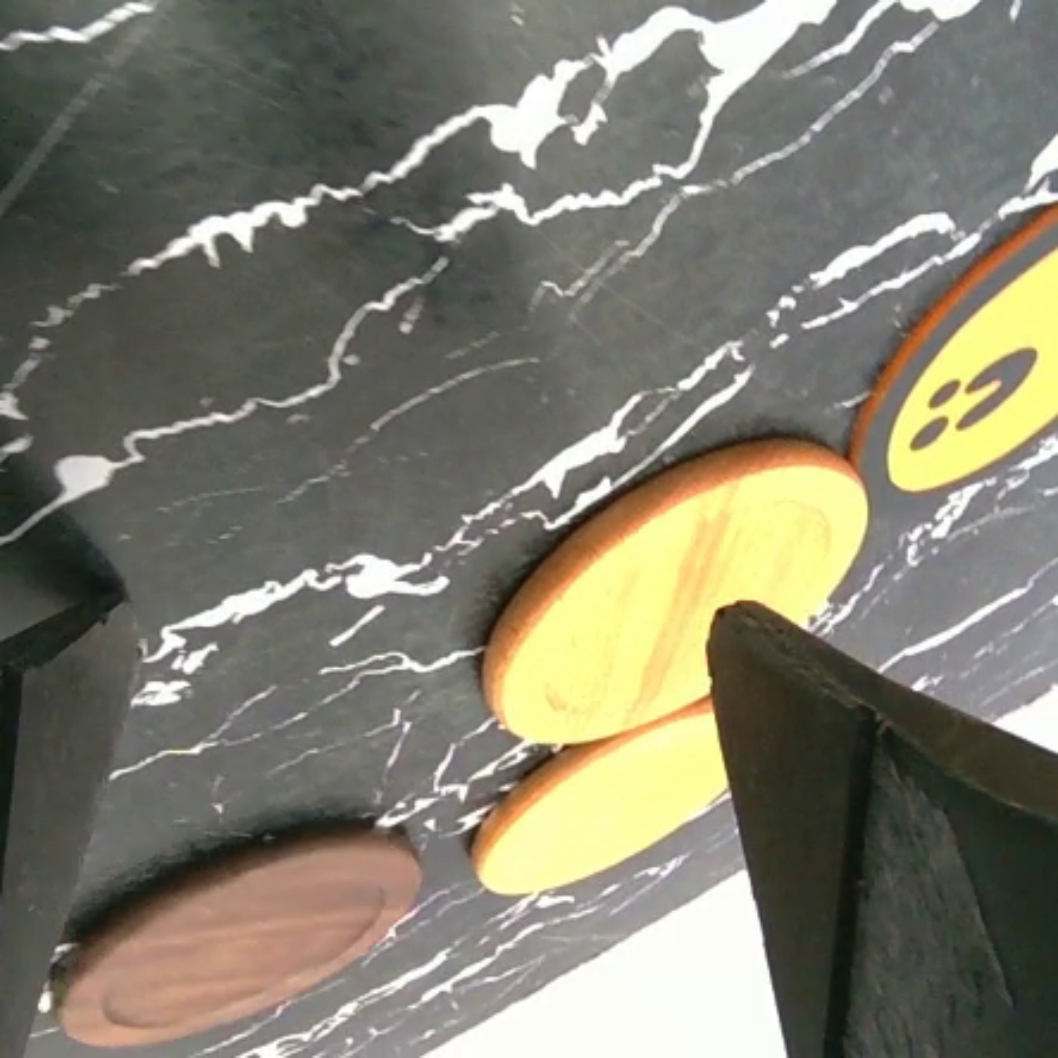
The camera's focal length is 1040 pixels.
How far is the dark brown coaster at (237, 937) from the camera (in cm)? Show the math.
True span ≈ 8.9 cm
Edge pixels: (53, 1008), (421, 864)
Span in pixels = √((421 − 53)² + (1008 − 864)²) = 395 px
Depth = focal length × true span / span in pixels = 1040 × 8.9 / 395 = 23.4 cm
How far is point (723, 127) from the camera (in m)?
0.133
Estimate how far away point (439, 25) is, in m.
0.106
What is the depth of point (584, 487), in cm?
18.0
